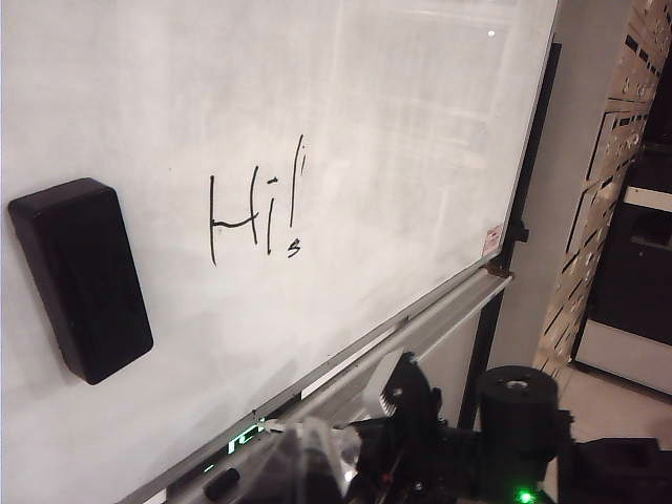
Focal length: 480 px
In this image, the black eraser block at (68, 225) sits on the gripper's left.
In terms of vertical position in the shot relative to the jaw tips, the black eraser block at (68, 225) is further up.
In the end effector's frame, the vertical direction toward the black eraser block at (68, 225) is down.
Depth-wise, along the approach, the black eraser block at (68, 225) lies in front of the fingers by 17.1 cm.
